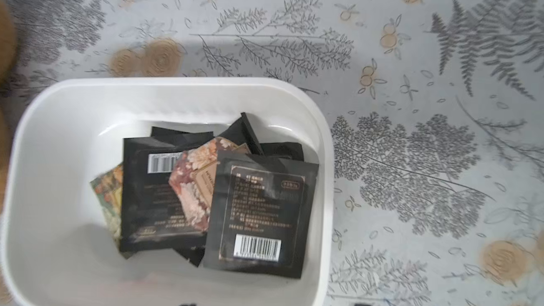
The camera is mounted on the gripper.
### gripper aperture needed for the oolong tea bag at (257, 236)? Tell me briefly.
77 mm or so.

### what is distance of the oolong tea bag at (257, 236) to the camera
Tell me briefly.
Roughly 217 mm from the viewpoint.

